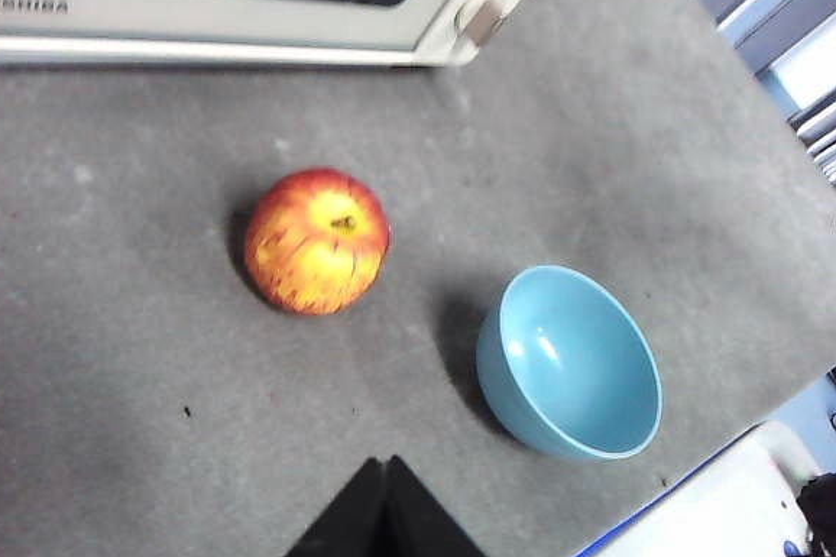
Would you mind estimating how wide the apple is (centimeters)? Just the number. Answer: 7.0
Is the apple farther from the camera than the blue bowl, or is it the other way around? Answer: blue bowl
